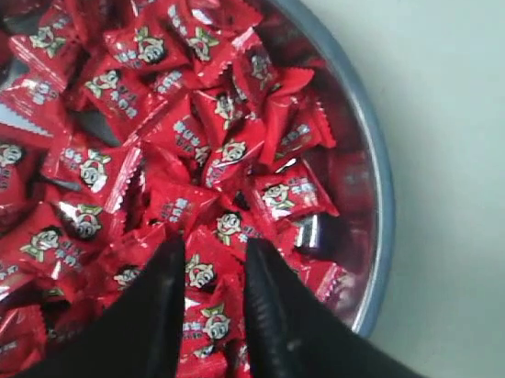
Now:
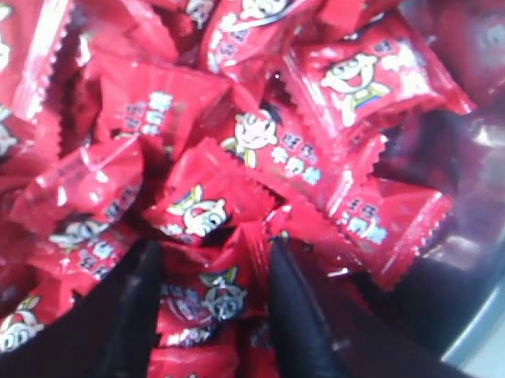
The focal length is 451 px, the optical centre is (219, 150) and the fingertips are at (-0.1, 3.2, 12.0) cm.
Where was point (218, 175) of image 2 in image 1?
[209, 248]
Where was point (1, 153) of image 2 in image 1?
[92, 233]
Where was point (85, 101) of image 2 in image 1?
[140, 204]
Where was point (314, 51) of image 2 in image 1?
[259, 180]
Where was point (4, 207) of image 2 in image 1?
[91, 262]
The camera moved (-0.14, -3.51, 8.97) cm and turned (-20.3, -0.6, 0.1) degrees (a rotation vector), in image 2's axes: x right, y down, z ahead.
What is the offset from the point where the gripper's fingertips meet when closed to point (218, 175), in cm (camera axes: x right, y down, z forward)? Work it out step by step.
Same point in image 1: (209, 248)
Lens distortion: small
Without the rotation = (209, 248) rotated by (20.3, 0.6, -0.1) degrees = (214, 86)
Disparity in y = 86 - 175 = -89 px
Pixels from centre = 86 - 150 = -64 px
Depth = (focal length × move down - pixels from centre × move ahead) / disparity = (451 × (-3.51) - (-64) × 8.97) / (-89) = (-1583.01 - (-574.08)) / (-89) = -1008.93 / (-89) = 11.3 cm
Right of the camera = (x - centre x) × depth / focal length = (218 - 219) × 11.3 / 451 = 0.0 cm
Down from the camera = (y - centre y) × depth / focal length = (175 - 150) × 11.3 / 451 = 0.6 cm
Offset = (right, down, depth) - fingertips = (0.0, 0.6, 11.3) - (-0.1, 3.2, 12.0) = (0.1, -2.6, -0.7) cm
Would closing now pinch that exact spot? no
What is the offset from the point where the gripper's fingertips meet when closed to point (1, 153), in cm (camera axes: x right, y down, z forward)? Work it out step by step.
Same point in image 1: (92, 233)
Lens distortion: small
Without the rotation = (92, 233) rotated by (20.3, 0.6, -0.1) degrees = (97, 72)
Disparity in x = 97 - 1 = 96 px
Pixels from centre = 97 - 219 = -122 px
Depth = (focal length × move right - pixels from centre × move ahead) / disparity = (451 × (-0.14) - (-122) × 8.97) / 96 = (-63.14 - (-1094.34)) / 96 = 1031.2 / 96 = 10.7 cm
Right of the camera = (x - centre x) × depth / focal length = (1 - 219) × 10.7 / 451 = -5.2 cm
Down from the camera = (y - centre y) × depth / focal length = (153 - 150) × 10.7 / 451 = 0.1 cm
Offset = (right, down, depth) - fingertips = (-5.2, 0.1, 10.7) - (-0.1, 3.2, 12.0) = (-5.1, -3.1, -1.3) cm
Would closing now pinch that exact spot? no
